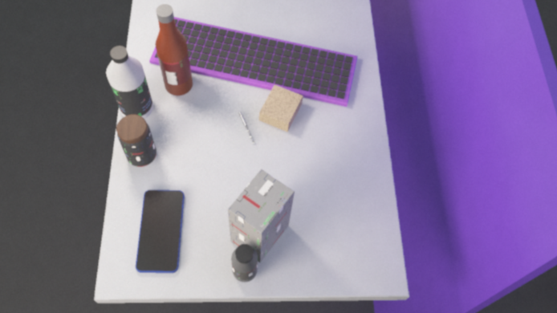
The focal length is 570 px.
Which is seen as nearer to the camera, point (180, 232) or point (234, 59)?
point (180, 232)

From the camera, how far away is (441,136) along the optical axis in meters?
1.231

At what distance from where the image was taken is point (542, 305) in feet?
6.375

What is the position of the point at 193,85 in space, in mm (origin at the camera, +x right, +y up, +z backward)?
(-182, 151, -1196)

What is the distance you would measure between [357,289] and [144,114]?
537mm

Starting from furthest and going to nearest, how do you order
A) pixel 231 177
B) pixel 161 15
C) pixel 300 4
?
1. pixel 300 4
2. pixel 231 177
3. pixel 161 15

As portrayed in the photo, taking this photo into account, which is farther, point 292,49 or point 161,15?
point 292,49

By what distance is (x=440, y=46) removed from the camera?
123.5 centimetres

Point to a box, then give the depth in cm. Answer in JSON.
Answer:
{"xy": [280, 107], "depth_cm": 114.3}

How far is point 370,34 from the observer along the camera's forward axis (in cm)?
128.0

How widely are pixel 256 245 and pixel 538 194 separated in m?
0.444

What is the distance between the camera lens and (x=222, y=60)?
47.57 inches

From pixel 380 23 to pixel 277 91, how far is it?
0.774 m

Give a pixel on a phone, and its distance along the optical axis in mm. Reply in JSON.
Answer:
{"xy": [160, 231], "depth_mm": 1039}

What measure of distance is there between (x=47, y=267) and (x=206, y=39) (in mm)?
1126

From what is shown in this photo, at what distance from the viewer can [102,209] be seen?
2.026 metres

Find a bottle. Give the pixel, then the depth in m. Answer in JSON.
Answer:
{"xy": [172, 53], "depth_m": 1.057}

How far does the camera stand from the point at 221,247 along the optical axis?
40.93 inches

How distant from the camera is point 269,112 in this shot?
1.137m

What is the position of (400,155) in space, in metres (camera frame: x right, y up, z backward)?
(0.337, 0.003, -1.563)
